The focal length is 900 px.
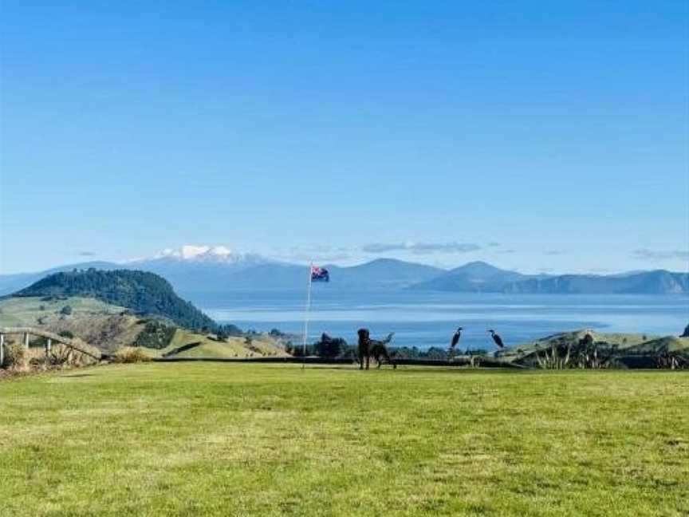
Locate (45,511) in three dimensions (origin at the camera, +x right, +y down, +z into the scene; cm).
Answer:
(-341, 289, 1034)

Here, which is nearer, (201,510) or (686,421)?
(201,510)

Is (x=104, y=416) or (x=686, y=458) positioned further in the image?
(x=104, y=416)

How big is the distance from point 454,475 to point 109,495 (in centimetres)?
436

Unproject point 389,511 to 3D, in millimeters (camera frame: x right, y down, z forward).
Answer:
(503, 2816, 10094)

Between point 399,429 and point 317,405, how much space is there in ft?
12.0

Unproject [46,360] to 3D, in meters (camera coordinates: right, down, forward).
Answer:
(-11.17, 3.81, 33.94)

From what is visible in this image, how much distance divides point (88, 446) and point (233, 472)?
3180 millimetres

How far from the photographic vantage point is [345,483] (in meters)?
11.4

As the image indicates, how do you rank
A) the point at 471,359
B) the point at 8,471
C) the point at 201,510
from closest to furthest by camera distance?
the point at 201,510, the point at 8,471, the point at 471,359

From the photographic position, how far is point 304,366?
35531 millimetres

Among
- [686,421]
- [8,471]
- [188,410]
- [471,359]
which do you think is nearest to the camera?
[8,471]

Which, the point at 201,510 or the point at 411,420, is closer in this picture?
the point at 201,510

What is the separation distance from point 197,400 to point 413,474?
29.9ft

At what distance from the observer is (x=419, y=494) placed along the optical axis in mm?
10828

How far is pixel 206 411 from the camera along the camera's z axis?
1820 centimetres

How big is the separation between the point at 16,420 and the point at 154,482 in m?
6.53

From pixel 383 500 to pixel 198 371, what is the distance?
22.0 meters

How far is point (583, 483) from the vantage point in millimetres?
11188

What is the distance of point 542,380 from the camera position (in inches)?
939

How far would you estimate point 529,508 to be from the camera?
33.0 ft

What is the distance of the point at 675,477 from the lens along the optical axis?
37.4 ft

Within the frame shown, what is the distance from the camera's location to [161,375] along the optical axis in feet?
95.1
